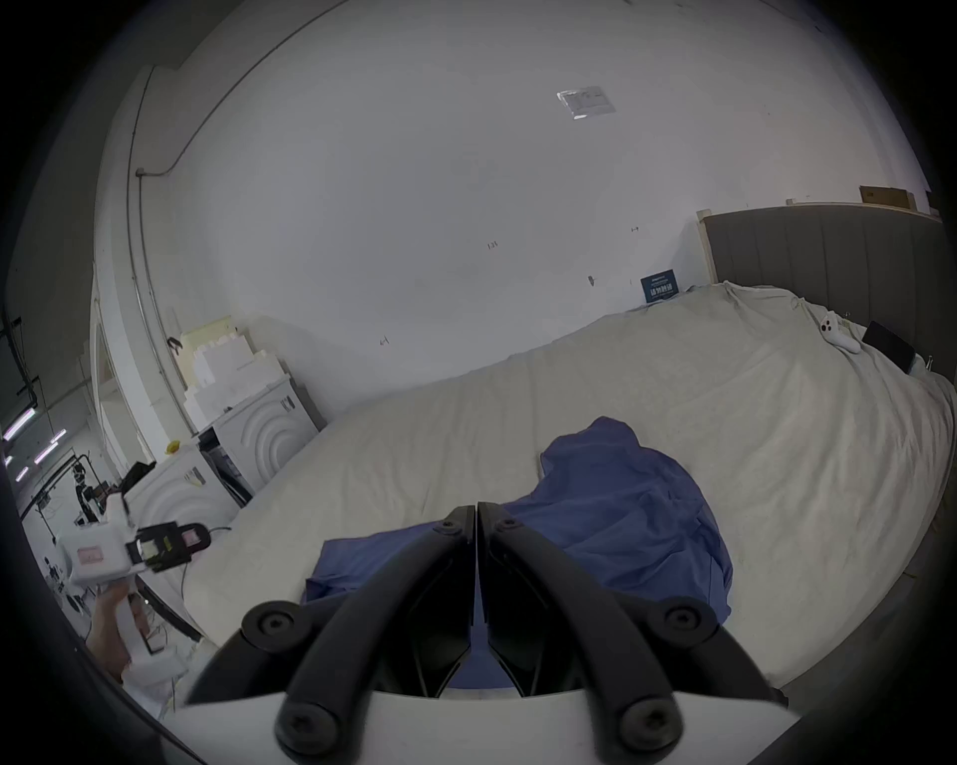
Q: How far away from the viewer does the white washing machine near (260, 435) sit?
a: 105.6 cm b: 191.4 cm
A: a
